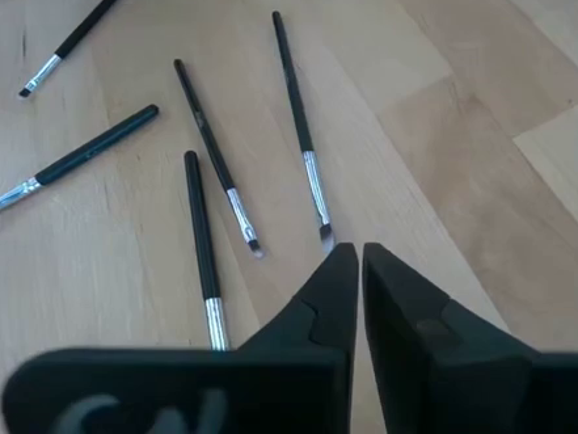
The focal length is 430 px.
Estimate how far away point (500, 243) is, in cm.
18.0
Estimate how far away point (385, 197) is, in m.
0.200
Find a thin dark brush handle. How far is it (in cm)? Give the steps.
Pixel: (122, 130)
Opposite edges: (39, 181), (157, 108)
Size in pixels = √((157 - 39)² + (181 - 108)²) = 139 px
Physical size ≈ 8.2 cm
Distance = focal length × physical size / size in pixels = 430 × 8.2 / 139 = 25.4 cm
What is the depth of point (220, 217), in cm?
21.7
